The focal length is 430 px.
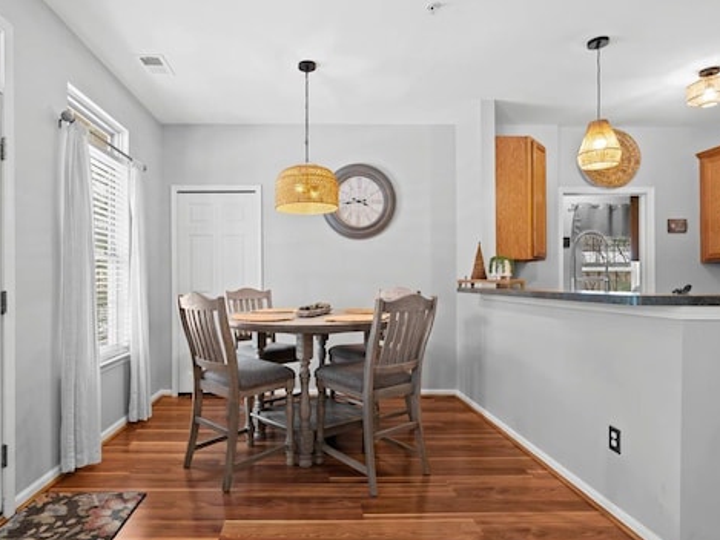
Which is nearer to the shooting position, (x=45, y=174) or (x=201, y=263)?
(x=45, y=174)

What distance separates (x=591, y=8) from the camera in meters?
2.58

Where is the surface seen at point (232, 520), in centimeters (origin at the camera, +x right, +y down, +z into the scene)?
(-59, 115, 187)

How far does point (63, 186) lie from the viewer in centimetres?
223

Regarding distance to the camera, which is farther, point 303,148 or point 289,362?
point 303,148

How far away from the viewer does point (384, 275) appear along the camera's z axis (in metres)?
4.25

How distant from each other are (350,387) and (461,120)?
291 centimetres

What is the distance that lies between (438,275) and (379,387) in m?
2.13

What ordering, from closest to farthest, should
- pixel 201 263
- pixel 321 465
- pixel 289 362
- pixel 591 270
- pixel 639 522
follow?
pixel 639 522
pixel 321 465
pixel 289 362
pixel 201 263
pixel 591 270

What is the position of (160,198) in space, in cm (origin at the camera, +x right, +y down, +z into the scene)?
(-194, -69, 393)

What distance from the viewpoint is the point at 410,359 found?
2.47m

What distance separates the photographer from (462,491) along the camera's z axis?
226 cm

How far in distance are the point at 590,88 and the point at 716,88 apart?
77 centimetres

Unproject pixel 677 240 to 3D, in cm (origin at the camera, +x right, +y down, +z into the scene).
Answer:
(319, -30, 474)

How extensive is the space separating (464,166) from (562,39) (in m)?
1.37

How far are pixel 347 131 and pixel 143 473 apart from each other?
11.1 feet

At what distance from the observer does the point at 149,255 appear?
3.74m

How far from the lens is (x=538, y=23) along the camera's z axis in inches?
106

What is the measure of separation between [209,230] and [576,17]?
325 centimetres

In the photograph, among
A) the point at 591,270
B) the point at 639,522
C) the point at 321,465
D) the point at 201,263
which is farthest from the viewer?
the point at 591,270

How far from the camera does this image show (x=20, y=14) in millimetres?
1959

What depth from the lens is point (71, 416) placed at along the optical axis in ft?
7.20
